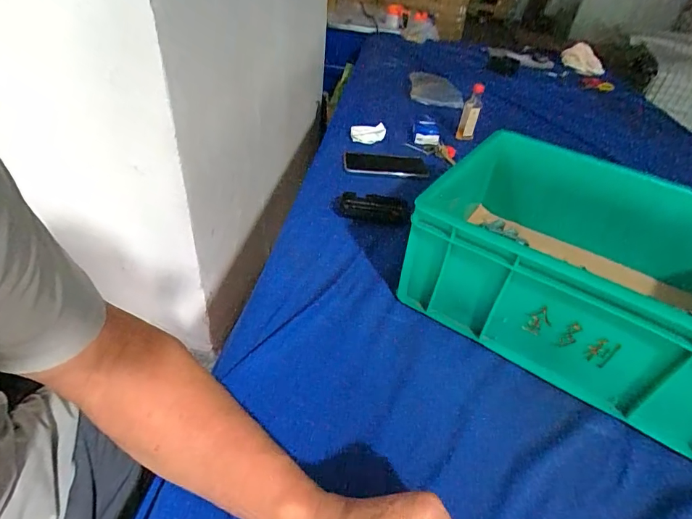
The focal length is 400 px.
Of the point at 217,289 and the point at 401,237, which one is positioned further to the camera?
the point at 217,289

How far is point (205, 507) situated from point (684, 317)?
417 millimetres

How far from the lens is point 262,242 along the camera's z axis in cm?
147.1

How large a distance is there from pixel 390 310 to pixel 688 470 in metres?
0.322

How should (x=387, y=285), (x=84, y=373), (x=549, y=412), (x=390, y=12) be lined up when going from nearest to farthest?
(x=84, y=373)
(x=549, y=412)
(x=387, y=285)
(x=390, y=12)

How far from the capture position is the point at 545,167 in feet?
1.819

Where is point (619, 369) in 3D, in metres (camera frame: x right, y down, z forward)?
(0.266, 0.107, 0.393)

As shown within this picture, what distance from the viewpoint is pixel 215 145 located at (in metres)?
1.132

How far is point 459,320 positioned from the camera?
476 millimetres

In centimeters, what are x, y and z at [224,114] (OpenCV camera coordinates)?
(-31.7, -37.8, 105.2)

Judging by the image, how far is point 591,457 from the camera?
37.9cm

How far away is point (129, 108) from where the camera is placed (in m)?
0.749

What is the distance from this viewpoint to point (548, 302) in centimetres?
40.1

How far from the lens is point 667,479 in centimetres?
37.1

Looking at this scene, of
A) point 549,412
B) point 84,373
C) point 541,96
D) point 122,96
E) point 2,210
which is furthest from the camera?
point 541,96

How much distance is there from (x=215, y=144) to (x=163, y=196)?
11.68 inches

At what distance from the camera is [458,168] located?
505 mm

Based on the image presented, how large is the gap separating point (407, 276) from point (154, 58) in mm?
561

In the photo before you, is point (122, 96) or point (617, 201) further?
point (122, 96)

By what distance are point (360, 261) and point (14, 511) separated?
42.9 centimetres

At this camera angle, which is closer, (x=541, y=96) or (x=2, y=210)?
(x=2, y=210)

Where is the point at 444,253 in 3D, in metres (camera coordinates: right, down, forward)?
(0.108, -0.007, 0.442)

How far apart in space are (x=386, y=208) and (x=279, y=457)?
0.427 metres
